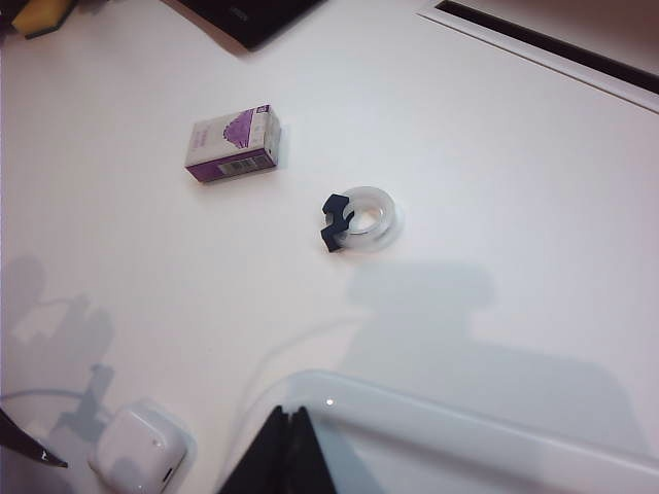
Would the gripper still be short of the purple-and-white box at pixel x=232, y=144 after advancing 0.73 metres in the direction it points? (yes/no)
No.
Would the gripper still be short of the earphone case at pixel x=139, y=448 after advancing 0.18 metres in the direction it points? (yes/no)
No.
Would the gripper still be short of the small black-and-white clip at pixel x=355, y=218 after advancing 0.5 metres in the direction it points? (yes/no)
No.
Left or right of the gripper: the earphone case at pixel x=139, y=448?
Left.
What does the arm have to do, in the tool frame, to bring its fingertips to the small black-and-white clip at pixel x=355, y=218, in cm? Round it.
Right: 2 centimetres; down: 8 centimetres; forward: 23 centimetres.
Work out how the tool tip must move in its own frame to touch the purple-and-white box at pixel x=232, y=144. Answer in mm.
Left: 84 millimetres; down: 51 millimetres; forward: 314 millimetres.
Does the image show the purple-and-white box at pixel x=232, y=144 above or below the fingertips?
Above.
